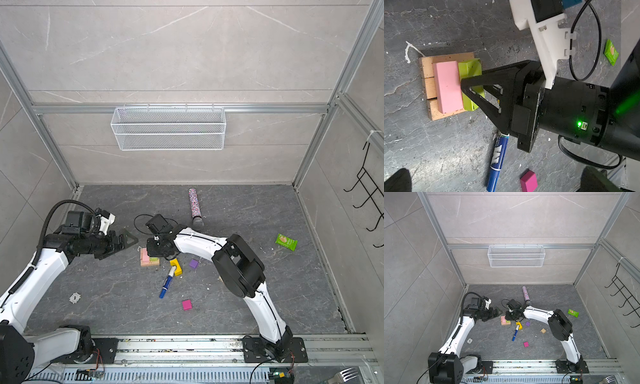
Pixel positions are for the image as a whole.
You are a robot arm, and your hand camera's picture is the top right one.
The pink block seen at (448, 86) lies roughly 15 cm from the fingertips.
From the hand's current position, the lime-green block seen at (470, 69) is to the left.
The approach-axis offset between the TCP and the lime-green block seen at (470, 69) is 16 cm.
